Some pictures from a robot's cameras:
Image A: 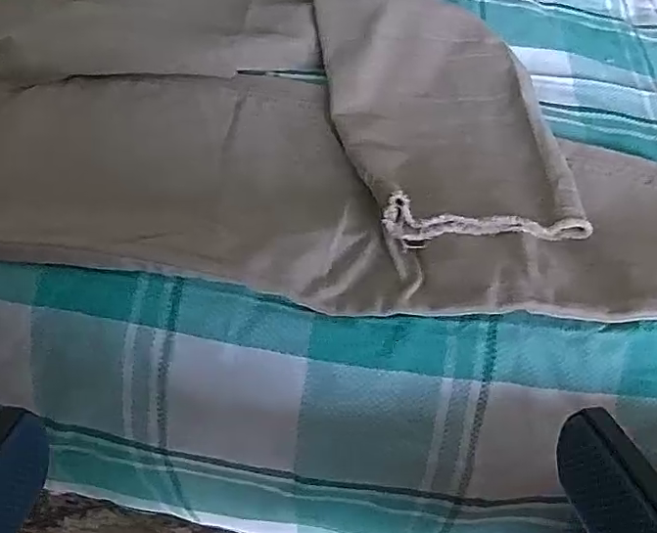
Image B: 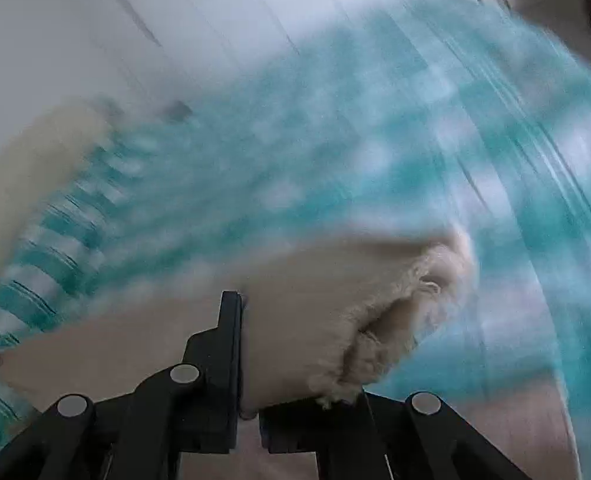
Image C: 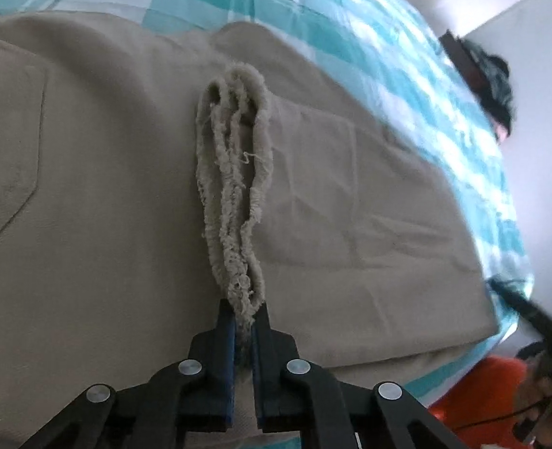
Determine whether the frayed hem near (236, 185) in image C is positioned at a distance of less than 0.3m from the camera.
Yep.

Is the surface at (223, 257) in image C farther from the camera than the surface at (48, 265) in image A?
Nope.

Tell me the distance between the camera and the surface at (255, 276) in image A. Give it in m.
0.324

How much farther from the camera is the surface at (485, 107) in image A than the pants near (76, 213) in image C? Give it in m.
0.327

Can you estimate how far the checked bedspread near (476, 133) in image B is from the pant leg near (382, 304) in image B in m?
0.504

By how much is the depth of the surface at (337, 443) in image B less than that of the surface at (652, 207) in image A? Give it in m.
0.315

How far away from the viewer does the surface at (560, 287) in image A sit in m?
0.318

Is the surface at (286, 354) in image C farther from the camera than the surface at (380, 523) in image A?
Nope.

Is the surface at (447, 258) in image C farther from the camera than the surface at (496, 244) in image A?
Nope.

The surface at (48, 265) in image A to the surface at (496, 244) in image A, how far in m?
0.267

